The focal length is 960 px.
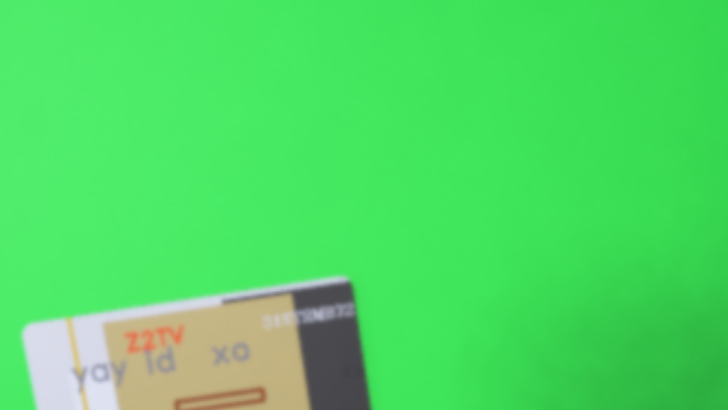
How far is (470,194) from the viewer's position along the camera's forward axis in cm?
24.5

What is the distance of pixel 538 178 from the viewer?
0.245 metres

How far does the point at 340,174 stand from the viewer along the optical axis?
243 millimetres

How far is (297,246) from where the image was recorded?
24.4 cm

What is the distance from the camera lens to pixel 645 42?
0.801 feet

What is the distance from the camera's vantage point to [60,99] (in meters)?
0.238

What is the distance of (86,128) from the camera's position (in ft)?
0.783

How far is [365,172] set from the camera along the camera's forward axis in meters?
0.243

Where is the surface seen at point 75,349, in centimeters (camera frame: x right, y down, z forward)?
(-7.4, 3.7, 24.2)
